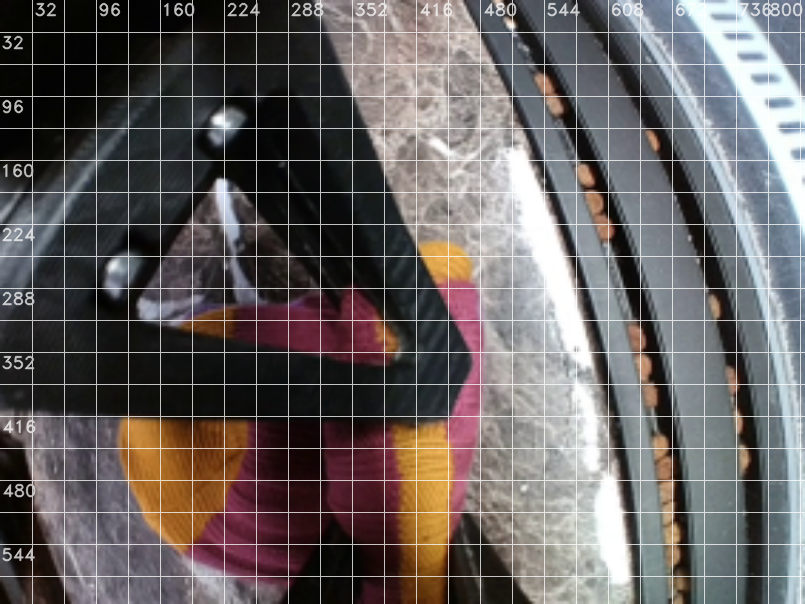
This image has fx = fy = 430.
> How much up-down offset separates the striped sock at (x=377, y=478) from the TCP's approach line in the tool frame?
2.5 cm up.
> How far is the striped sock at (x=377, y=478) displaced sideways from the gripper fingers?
Best guess: 0.5 cm left.
